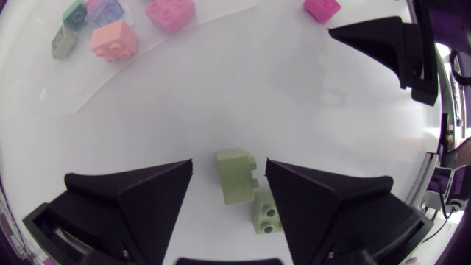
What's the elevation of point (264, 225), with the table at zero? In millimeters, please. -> 22
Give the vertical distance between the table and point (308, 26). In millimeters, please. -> 0
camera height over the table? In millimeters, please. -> 129
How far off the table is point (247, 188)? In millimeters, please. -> 31
